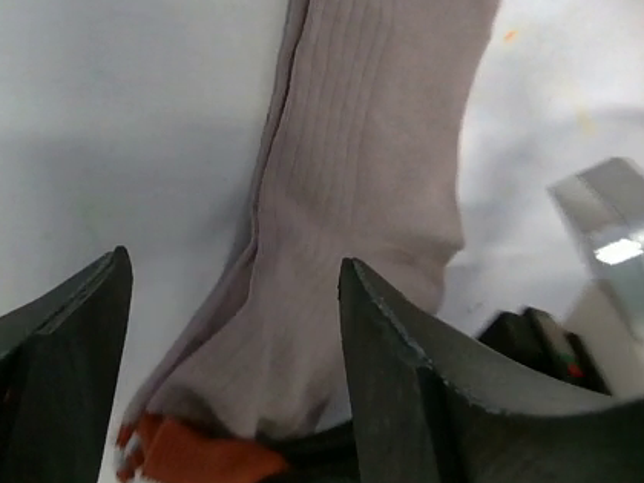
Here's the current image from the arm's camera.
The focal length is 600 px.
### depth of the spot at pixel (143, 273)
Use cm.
18.3 cm

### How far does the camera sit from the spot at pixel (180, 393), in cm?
20.6 cm

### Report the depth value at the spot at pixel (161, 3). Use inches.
6.1 in

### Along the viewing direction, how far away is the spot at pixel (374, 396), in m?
0.108 m

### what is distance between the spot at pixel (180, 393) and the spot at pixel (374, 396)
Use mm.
117 mm

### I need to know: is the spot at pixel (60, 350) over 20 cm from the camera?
Nope

